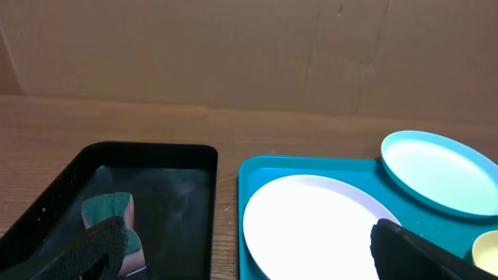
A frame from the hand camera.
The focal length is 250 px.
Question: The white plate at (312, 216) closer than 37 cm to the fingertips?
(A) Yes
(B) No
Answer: (A)

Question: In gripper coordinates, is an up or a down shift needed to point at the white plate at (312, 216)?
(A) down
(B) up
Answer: (A)

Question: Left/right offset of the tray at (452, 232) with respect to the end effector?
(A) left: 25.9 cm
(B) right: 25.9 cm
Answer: (B)

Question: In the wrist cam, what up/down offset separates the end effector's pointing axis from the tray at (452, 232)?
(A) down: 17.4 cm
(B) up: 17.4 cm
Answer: (A)

